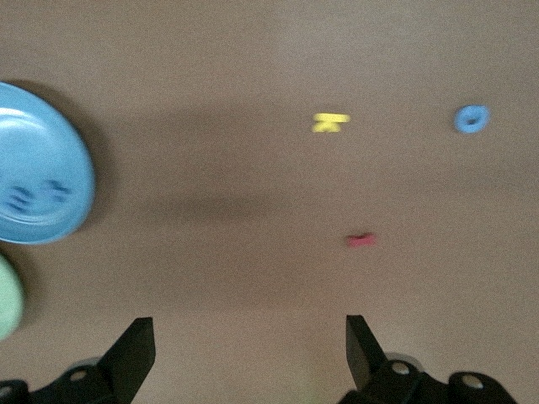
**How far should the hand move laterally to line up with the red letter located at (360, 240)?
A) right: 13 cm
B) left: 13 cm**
A) right: 13 cm

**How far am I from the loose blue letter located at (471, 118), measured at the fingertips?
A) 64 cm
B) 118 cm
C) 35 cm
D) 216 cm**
C) 35 cm

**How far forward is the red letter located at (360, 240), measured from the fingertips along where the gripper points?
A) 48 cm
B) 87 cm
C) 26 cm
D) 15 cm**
C) 26 cm

